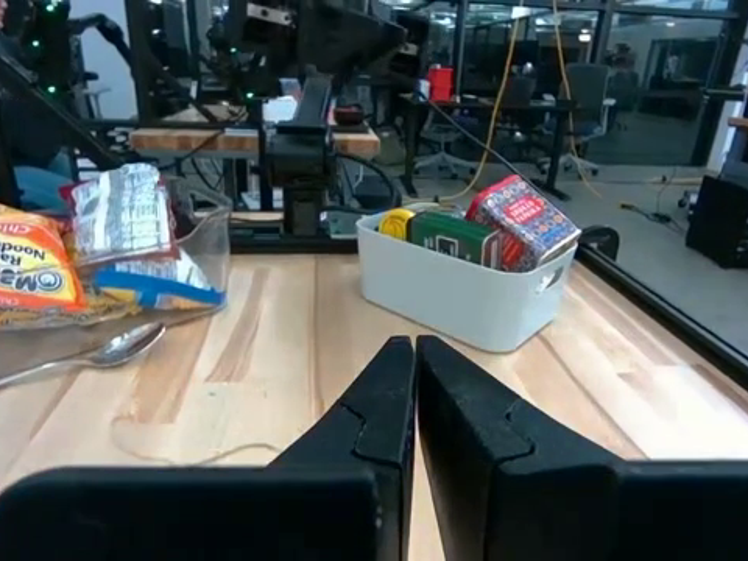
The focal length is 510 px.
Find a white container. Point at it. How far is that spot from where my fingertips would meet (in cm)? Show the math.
Where the fingertips would meet: at (426, 365), depth ≈ 10.9 cm
White container: at (488, 306), depth ≈ 43.9 cm
Forward = object depth - fingertip depth = 43.9 - 10.9 = 33.0 cm
Right of the fingertips ≈ 8.5 cm
Down from the fingertips ≈ 0.5 cm
Straight-line distance = √(forward² + right² + down²) = √(33.0² + 8.5² + 0.5²) = 34.1 cm
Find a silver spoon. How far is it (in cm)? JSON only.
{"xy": [131, 343], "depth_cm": 42.8}
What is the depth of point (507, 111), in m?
4.26
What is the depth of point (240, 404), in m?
0.38
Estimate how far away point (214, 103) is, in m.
2.17
